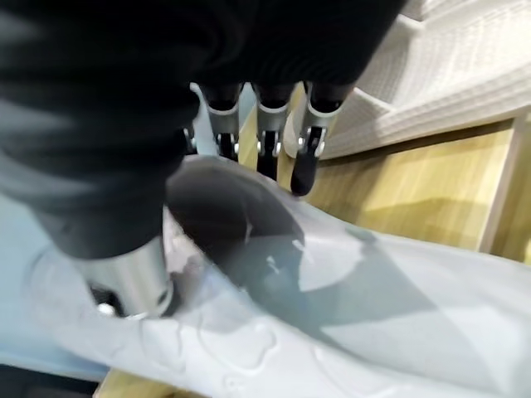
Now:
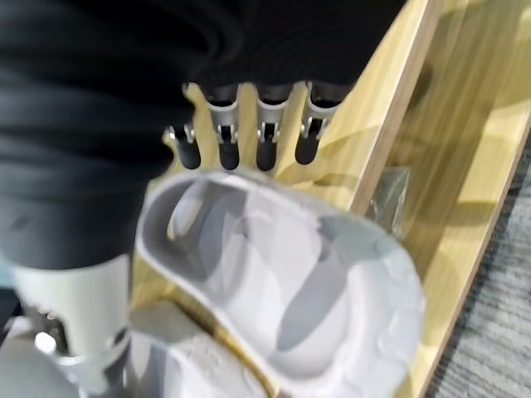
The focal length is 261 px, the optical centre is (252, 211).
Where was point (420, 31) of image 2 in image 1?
[506, 157]
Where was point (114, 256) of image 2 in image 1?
on the gripper
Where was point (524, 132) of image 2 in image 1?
out of view
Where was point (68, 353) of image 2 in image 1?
on the gripper
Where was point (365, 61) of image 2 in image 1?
on the gripper
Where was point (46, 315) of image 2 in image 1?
on the gripper
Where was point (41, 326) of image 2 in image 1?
on the gripper
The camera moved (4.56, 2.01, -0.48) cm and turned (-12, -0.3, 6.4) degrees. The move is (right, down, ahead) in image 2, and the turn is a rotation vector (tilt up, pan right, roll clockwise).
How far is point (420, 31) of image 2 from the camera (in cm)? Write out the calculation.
Same point in image 1: (506, 157)
Lens distortion: small
Without the rotation = (506, 157) rotated by (12, 0.3, -6.4) degrees = (518, 64)
Parallax in x = 518 - 420 = 98 px
Pixels from centre = 518 - 252 = 266 px
Depth = (focal length * move right - pixels from centre * move ahead) / parallax = (261 * 4.56 - 266 * (-0.48)) / 98 = (1190.16 - (-127.68)) / 98 = 1317.84 / 98 = 13.4 cm
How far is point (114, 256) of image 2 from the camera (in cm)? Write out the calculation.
Same point in image 1: it moves with the camera, so can't triangulate
Estimated depth ≈ 6.6 cm
